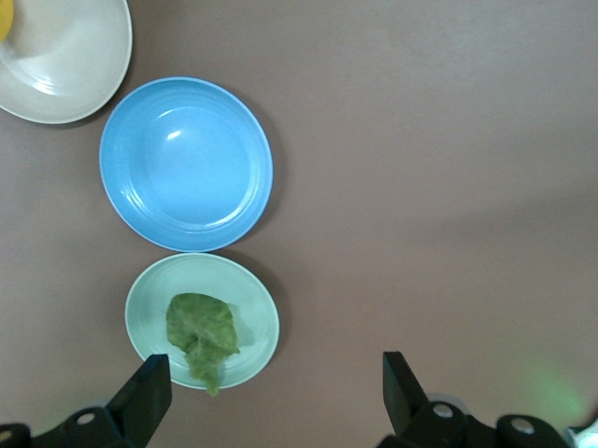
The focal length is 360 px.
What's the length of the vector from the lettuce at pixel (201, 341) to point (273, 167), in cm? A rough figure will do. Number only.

24

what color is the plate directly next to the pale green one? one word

Blue

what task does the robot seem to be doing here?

Moving food on or off plates

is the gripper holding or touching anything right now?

No, the gripper's jaws are open with nothing held between them.

